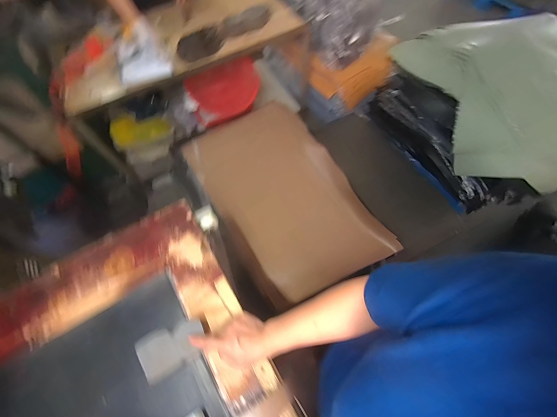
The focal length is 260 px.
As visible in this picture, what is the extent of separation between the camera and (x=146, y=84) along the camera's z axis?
1202 mm

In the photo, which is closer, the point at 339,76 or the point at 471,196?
the point at 471,196

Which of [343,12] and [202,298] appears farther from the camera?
[343,12]

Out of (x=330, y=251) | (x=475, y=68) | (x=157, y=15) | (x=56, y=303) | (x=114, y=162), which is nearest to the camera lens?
(x=56, y=303)

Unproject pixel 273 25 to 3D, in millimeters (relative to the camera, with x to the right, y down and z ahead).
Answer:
(-30, -1003, 1400)

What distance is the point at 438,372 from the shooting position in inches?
8.03

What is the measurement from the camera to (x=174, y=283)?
555mm

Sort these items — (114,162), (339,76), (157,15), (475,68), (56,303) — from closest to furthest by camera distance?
(56,303)
(475,68)
(157,15)
(114,162)
(339,76)

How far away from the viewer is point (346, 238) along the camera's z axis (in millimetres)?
1031

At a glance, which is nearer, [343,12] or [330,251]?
[330,251]

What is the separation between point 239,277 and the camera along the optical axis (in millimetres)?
959

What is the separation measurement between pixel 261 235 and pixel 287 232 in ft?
0.354

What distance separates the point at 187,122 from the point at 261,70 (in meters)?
0.819

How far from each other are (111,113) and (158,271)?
138.9 centimetres

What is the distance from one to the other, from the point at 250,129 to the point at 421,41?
0.936 m

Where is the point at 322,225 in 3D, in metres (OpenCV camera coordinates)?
(0.181, 0.071, 1.060)

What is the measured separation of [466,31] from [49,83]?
1.953m

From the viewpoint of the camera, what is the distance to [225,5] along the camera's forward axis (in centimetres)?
144.5

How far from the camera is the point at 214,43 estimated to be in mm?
1262

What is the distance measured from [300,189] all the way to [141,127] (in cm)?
108.7

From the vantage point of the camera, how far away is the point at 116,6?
1.144 meters

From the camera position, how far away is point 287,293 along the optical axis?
924mm

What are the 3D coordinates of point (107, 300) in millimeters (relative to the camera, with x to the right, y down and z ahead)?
(-361, 194, 539)
